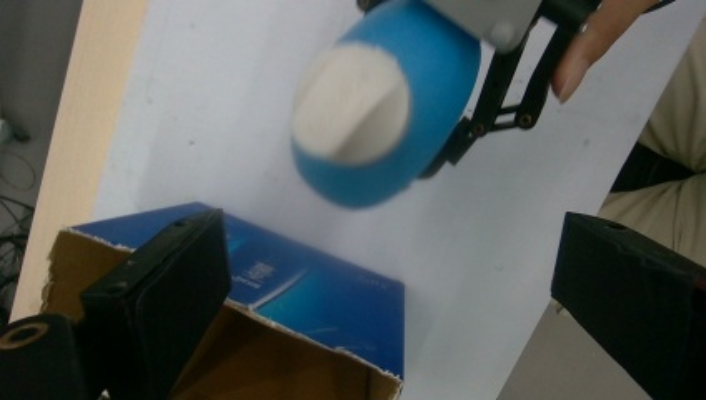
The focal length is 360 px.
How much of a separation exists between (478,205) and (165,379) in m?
0.342

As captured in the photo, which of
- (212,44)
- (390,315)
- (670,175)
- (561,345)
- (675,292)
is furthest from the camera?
(561,345)

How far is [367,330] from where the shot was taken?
26.0 centimetres

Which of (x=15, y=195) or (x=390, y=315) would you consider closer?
(x=390, y=315)

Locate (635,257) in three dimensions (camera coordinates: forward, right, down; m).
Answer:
(0.070, 0.055, 0.011)

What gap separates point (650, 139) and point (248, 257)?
56.3 centimetres

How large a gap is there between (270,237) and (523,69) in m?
0.298

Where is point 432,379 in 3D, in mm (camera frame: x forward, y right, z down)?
(398, 87, 198)

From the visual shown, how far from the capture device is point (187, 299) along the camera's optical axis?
0.075 meters

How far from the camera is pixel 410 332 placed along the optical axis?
39.3cm

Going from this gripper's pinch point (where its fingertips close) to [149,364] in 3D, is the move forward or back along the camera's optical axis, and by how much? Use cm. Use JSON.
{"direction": "back", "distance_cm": 5.2}

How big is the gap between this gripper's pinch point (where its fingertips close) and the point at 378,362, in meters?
0.148

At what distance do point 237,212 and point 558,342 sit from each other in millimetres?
1169

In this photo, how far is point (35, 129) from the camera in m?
1.230

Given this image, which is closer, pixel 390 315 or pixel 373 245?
pixel 390 315

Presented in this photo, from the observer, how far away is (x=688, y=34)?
32.4 cm

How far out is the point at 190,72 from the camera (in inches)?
15.01

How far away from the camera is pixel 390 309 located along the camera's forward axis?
312 millimetres

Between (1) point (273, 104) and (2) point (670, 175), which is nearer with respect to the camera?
(1) point (273, 104)

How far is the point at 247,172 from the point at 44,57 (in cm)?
128.3

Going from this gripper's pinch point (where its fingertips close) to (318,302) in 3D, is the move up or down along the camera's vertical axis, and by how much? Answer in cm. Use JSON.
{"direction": "down", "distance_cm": 7.0}

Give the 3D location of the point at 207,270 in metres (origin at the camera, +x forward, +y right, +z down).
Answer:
(0.084, -0.034, 0.016)

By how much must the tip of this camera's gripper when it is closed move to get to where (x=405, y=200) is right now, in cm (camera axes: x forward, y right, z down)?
(25.9, 4.4, -0.7)

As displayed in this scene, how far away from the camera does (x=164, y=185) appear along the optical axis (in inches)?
15.86

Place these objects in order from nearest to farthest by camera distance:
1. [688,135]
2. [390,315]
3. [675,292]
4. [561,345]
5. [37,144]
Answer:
1. [675,292]
2. [390,315]
3. [688,135]
4. [561,345]
5. [37,144]

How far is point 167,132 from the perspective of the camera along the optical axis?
1.292 feet
